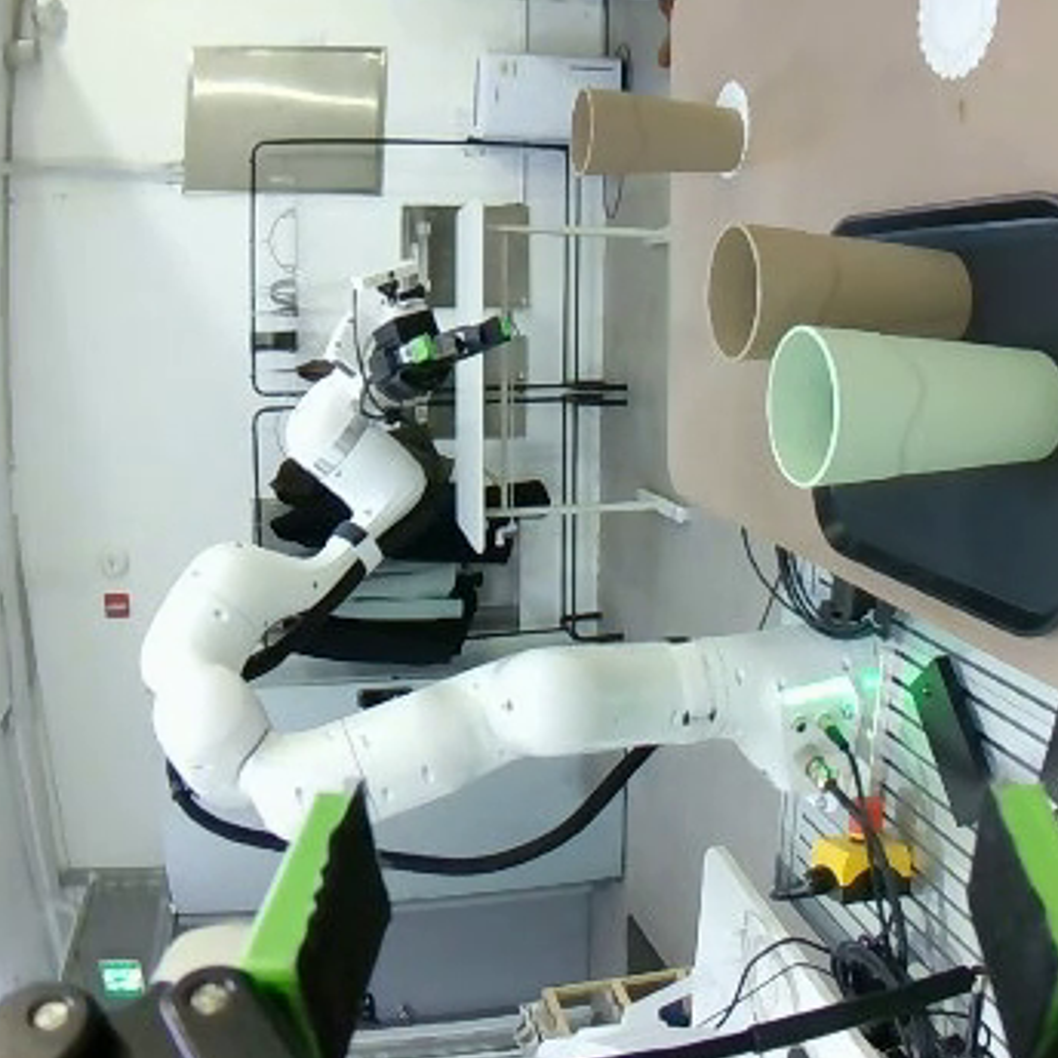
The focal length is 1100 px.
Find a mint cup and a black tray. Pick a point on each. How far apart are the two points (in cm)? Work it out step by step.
Mint cup: pixel (865, 404), depth ≈ 55.0 cm
Black tray: pixel (994, 539), depth ≈ 67.9 cm
Difference across the image ≈ 14.0 cm
Depth difference = 67.9 − 55.0 = 12.9 cm
Total distance = √(difference across the image² + depth difference²) = √(14.0² + 12.9²) = 19.0 cm
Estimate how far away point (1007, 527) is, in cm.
66.5
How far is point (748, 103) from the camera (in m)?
1.019
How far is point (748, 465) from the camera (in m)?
1.076
